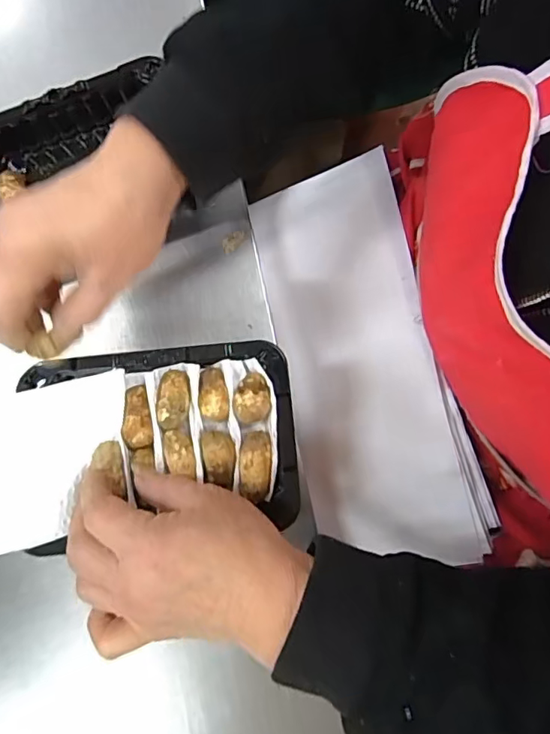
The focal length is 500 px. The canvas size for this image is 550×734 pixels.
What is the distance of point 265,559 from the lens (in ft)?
0.932

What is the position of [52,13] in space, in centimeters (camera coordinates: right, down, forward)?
(-20.7, -32.8, 43.5)

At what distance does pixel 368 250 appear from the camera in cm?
42.0

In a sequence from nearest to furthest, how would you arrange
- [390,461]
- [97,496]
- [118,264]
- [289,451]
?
1. [118,264]
2. [97,496]
3. [289,451]
4. [390,461]

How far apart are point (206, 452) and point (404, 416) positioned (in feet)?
0.543

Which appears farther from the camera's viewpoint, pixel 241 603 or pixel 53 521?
pixel 53 521

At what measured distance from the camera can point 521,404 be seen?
0.237 meters

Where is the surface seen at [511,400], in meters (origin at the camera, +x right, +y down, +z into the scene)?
(0.114, 0.015, 0.243)

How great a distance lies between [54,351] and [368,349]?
0.244 m

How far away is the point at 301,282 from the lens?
1.433ft

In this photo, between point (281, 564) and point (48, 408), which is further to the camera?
point (48, 408)

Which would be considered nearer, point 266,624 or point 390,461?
point 266,624

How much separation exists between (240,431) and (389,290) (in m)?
0.174

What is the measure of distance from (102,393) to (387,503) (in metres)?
0.230

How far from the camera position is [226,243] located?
1.316ft

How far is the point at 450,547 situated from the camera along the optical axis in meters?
0.405

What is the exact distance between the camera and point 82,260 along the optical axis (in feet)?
0.858

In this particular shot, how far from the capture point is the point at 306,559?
0.296 meters

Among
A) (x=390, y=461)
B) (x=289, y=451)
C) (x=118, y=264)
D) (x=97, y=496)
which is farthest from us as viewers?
(x=390, y=461)

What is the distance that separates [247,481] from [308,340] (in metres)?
0.145

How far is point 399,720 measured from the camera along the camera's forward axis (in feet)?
0.867

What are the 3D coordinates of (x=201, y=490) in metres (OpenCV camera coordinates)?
(-0.043, 0.071, 0.313)

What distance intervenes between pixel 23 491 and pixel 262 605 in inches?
6.88
